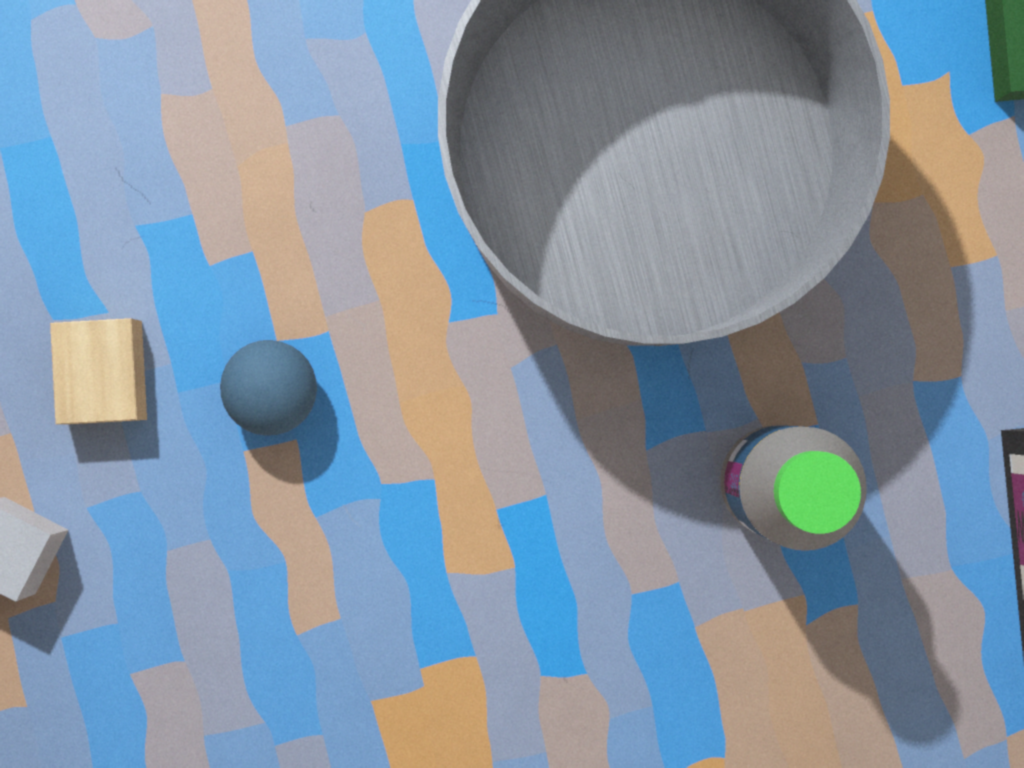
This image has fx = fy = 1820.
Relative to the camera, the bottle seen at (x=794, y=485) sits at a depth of 0.66 m.
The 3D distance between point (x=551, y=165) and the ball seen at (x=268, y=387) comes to 0.15 m.
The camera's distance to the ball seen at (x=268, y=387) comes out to 0.74 m.
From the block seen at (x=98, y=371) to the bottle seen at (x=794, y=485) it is 0.29 m.
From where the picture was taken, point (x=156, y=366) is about 0.78 m away.
